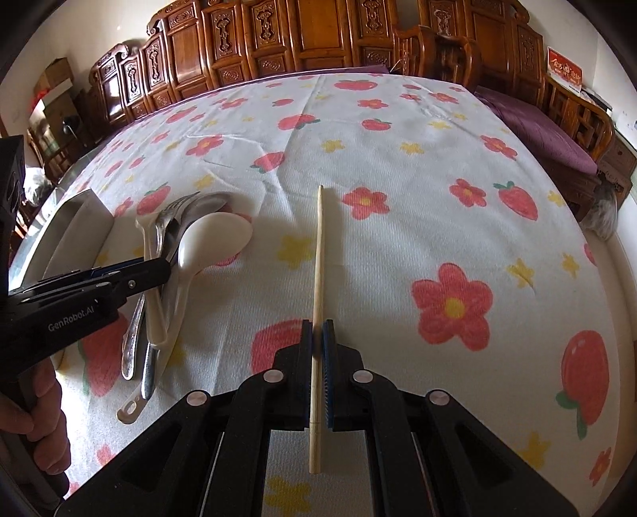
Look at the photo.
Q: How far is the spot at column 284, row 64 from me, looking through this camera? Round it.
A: 83 centimetres
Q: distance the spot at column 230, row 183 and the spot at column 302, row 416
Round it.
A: 21 centimetres
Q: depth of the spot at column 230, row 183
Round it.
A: 21 centimetres
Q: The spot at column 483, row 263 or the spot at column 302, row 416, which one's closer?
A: the spot at column 302, row 416
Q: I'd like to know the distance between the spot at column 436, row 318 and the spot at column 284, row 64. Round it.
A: 122 centimetres
